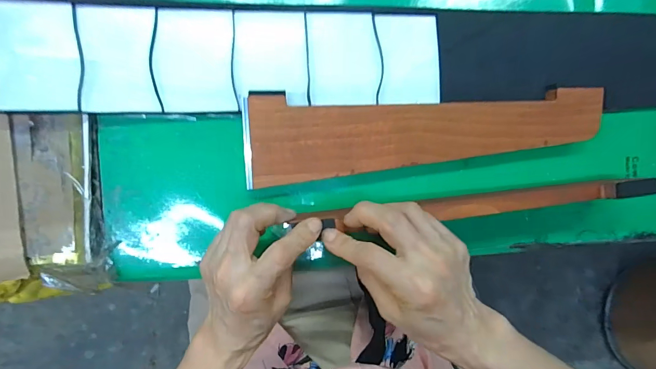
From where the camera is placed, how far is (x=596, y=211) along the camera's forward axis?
389 millimetres

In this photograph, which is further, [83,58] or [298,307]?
[298,307]

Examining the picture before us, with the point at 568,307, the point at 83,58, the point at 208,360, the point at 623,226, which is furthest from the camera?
the point at 568,307

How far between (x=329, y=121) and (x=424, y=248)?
0.14 m

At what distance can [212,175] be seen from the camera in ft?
1.08

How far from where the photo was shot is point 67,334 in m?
0.89

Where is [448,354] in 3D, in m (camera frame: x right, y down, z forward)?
(0.083, 0.118, 0.252)

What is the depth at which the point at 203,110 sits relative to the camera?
32.6cm

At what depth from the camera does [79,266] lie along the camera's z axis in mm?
295

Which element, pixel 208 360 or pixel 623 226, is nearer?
pixel 208 360

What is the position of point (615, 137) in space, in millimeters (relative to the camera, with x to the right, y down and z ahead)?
(308, -50, 407)

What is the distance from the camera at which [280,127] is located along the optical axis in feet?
1.04

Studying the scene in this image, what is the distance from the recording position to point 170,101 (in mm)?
318

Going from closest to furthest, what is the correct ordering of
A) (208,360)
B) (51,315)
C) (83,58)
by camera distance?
(208,360)
(83,58)
(51,315)

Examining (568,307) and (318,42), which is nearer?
(318,42)

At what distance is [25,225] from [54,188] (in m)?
0.04

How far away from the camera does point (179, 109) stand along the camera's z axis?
0.32 m

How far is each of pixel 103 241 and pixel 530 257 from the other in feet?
3.92

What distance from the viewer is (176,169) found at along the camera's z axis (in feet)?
1.06

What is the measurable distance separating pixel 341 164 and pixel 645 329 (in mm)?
1328

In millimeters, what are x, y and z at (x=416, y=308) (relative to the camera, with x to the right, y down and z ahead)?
(56, 78, 229)

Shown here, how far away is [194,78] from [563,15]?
37.4 centimetres

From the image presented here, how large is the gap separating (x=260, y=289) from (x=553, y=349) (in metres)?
1.28
